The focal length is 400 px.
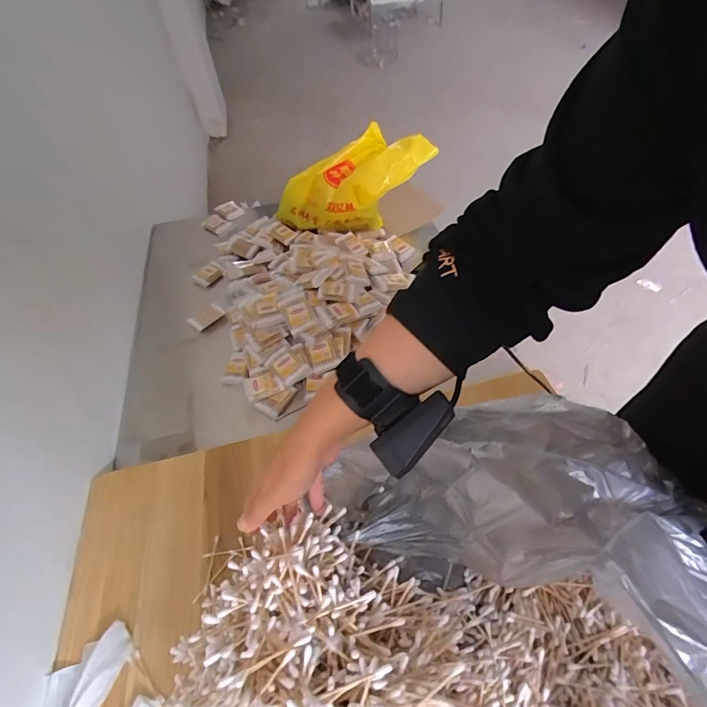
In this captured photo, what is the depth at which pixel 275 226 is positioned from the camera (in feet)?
3.605

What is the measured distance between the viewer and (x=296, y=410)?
76.6cm

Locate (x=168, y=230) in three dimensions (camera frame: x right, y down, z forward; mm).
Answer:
(-535, -356, 1149)

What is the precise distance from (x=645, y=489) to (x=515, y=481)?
156mm

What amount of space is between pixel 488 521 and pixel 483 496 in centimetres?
2.2

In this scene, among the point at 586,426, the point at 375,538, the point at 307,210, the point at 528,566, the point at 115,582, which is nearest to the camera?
the point at 528,566

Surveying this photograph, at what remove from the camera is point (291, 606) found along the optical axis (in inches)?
12.10

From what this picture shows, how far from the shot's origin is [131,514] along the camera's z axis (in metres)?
0.604

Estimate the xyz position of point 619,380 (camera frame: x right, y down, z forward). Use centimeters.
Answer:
(92.1, 9.2, 137.3)

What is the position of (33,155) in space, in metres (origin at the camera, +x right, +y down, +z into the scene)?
(-0.684, -0.425, 0.849)

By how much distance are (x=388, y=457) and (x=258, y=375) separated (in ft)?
1.761

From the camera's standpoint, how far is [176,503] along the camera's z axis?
0.603 m

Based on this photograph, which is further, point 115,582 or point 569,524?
point 115,582

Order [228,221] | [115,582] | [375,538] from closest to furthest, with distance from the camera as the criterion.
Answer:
[375,538], [115,582], [228,221]

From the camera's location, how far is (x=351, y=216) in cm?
106.4

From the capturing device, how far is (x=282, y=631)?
0.973 ft

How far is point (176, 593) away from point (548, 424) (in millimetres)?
525

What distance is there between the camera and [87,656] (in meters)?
0.482

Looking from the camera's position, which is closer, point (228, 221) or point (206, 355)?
point (206, 355)

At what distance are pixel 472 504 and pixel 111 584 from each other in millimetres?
514

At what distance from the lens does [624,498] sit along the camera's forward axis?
402 millimetres

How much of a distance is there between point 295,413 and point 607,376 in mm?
1162

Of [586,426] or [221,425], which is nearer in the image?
[586,426]
